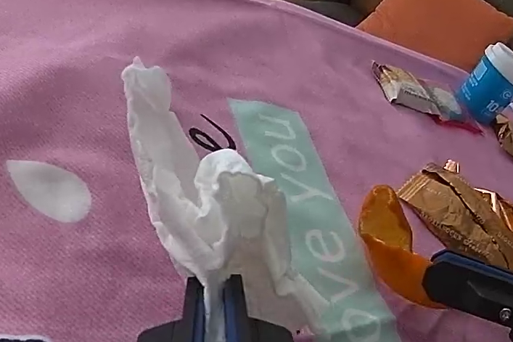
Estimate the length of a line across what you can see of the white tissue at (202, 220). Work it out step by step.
True span ≈ 3.8 cm
Edges: (158, 236), (282, 193)
Span in the image = sqrt((282 - 158)^2 + (236 - 193)^2) = 131 px
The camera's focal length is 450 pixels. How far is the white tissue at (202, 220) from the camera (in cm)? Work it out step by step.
Depth = focal length * true span / span in the image = 450 * 3.8 / 131 = 13.1 cm
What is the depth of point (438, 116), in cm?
32.7
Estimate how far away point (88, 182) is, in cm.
15.0
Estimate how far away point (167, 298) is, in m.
0.14
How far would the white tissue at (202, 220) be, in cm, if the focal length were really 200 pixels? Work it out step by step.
Depth = focal length * true span / span in the image = 200 * 3.8 / 131 = 5.8 cm
